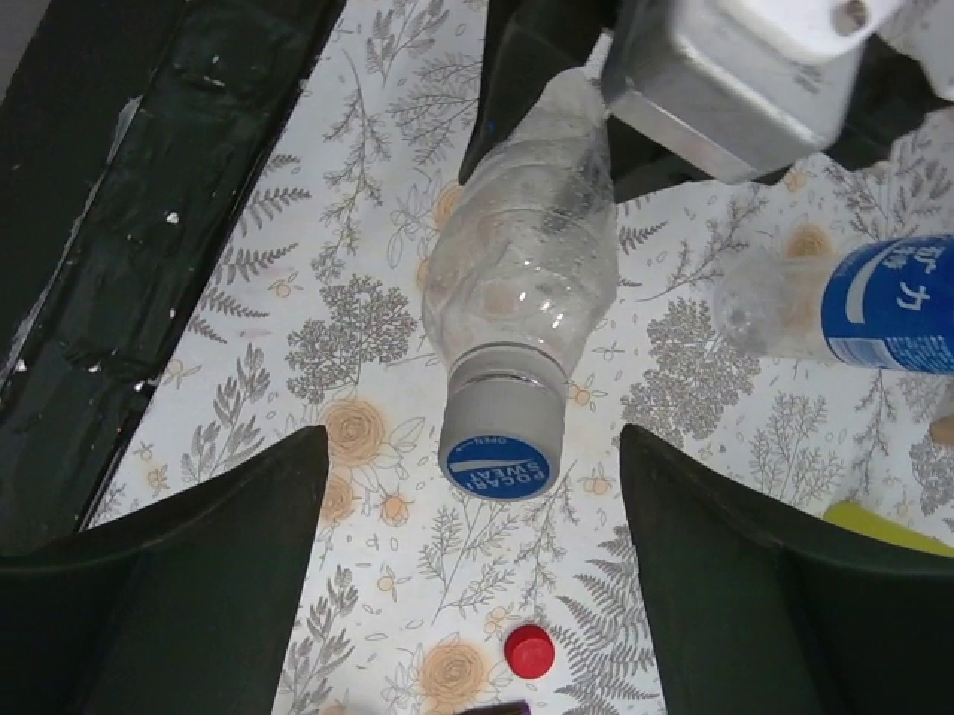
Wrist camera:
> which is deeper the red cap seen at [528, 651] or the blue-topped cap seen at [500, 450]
The red cap
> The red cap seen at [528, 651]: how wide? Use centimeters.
Roughly 3.1 cm
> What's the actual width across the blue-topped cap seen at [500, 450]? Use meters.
Roughly 0.029 m
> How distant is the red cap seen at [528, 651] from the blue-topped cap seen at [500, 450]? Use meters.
Roughly 0.292 m
